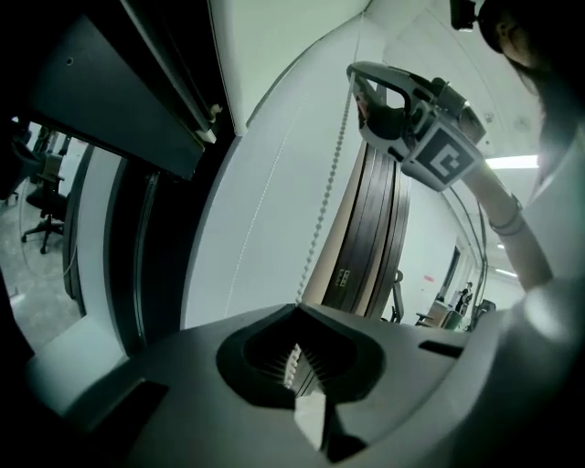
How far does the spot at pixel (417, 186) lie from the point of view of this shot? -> 1789 mm
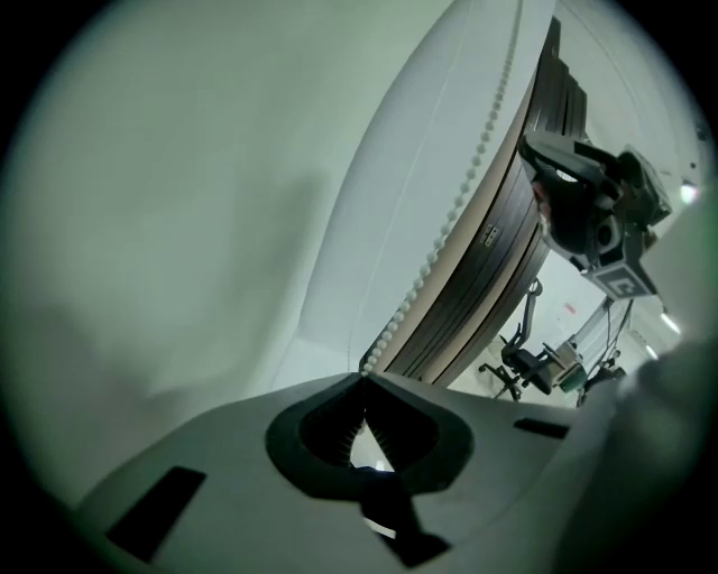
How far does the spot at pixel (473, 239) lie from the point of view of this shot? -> 399 mm
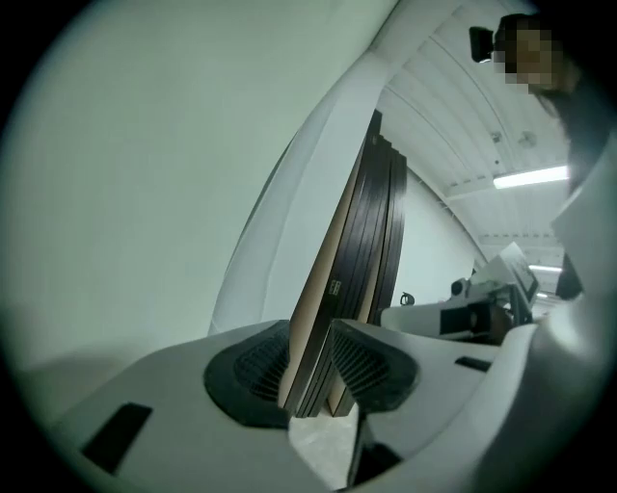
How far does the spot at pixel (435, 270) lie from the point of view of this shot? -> 2114 mm
